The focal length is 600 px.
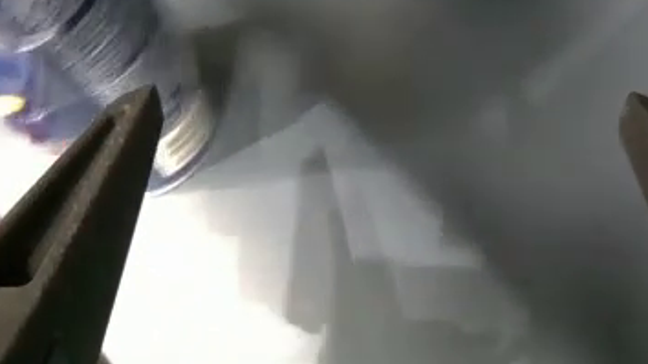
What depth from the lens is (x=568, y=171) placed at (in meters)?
0.249

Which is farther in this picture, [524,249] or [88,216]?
[524,249]

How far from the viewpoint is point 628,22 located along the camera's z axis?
262 millimetres

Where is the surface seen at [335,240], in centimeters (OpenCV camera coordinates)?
(0.5, 2.3, 24.1)

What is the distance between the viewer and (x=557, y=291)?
0.236 metres

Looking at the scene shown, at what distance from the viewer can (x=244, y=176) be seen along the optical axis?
247mm

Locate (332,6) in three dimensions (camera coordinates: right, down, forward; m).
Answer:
(0.004, -0.082, 0.272)

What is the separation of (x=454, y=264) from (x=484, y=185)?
0.117 feet

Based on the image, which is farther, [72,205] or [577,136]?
[577,136]

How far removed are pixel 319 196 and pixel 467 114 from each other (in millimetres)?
74

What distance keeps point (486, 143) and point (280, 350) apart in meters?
0.118

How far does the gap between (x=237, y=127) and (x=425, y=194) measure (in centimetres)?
8.4

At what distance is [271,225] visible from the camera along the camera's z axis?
242 millimetres

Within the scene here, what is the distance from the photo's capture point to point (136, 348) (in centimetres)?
22.8

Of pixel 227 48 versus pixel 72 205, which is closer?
pixel 72 205

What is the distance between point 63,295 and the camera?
0.080m

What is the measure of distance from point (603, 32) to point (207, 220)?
7.69 inches

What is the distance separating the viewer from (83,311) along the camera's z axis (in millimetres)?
86

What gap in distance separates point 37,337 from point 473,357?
18.6 centimetres

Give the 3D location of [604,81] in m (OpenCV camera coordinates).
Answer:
(0.126, -0.045, 0.258)

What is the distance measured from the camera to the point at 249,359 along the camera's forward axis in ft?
0.750
